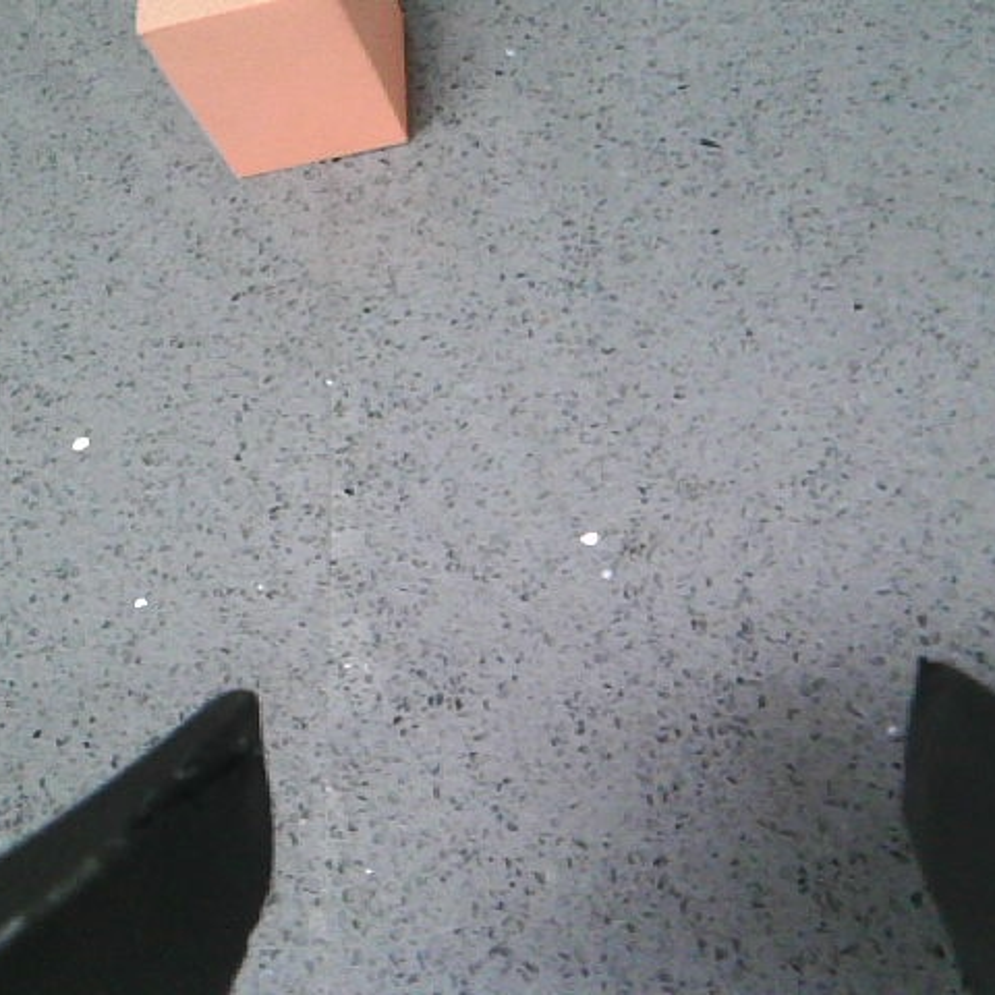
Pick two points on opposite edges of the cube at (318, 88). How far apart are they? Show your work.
True size ≈ 7.0 cm
Endpoints: (175, 88), (405, 88)
Apparent size = 405 - 175 = 230 px
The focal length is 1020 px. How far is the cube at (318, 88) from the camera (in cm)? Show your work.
Depth = focal length · true size / apparent size = 1020 · 7.0 / 230 = 31.0 cm
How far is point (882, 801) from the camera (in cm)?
23.1
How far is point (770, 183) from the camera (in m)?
0.30
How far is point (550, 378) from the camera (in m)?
0.29
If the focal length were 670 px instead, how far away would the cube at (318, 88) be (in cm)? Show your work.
Depth = focal length · true size / apparent size = 670 · 7.0 / 230 = 20.4 cm
